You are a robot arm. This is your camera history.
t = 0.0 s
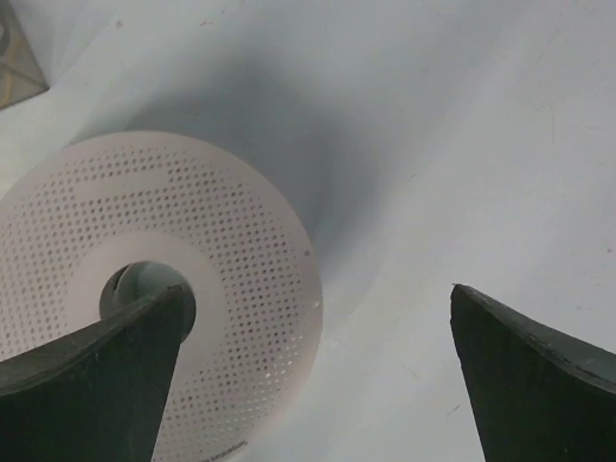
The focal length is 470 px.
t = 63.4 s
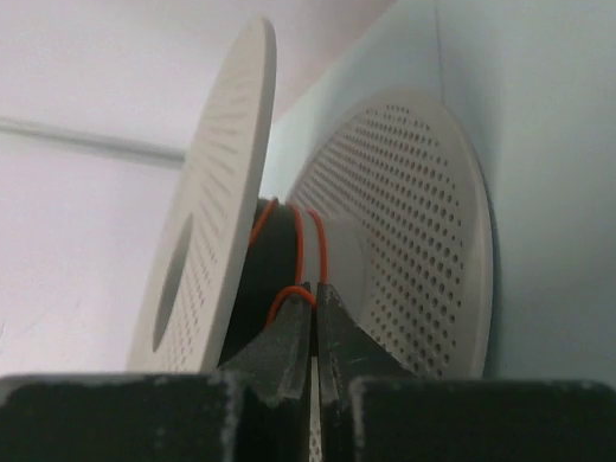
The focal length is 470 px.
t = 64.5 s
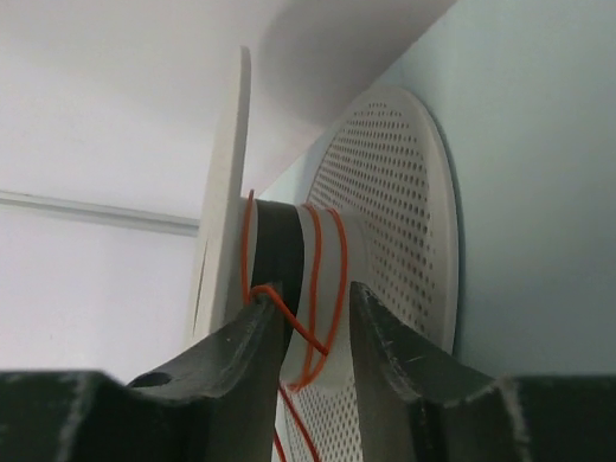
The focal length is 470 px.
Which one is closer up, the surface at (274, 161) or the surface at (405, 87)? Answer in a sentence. Between the surface at (274, 161) and the surface at (405, 87), the one closer to the camera is the surface at (405, 87).
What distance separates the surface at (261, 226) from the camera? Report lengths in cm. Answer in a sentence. Seen from the camera, the surface at (261, 226) lies at a depth of 18.6 cm.
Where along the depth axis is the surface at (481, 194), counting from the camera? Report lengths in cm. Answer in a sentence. The camera depth at the surface at (481, 194) is 13.0 cm.
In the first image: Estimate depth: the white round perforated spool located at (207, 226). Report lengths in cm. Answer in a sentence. The range from the camera to the white round perforated spool located at (207, 226) is 26.0 cm.
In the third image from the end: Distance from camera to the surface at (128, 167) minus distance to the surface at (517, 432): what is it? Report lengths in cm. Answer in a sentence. The depth gap between the surface at (517, 432) and the farther surface at (128, 167) is 16.0 cm.
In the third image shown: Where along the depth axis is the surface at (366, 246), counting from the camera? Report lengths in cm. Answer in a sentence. The depth of the surface at (366, 246) is 19.7 cm.
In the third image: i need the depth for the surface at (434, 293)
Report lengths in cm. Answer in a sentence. The surface at (434, 293) is at a depth of 14.0 cm.
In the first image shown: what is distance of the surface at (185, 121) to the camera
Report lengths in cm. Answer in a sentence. The estimated depth of the surface at (185, 121) from the camera is 32.4 cm.
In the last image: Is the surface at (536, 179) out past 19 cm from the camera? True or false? False.
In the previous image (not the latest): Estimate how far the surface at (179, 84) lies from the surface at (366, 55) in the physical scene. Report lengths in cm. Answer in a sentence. Going straight from the surface at (366, 55) to the surface at (179, 84) covers 22.7 cm.
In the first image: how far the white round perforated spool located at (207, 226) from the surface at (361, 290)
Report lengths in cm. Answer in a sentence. distance from the white round perforated spool located at (207, 226) to the surface at (361, 290) is roughly 12.8 cm
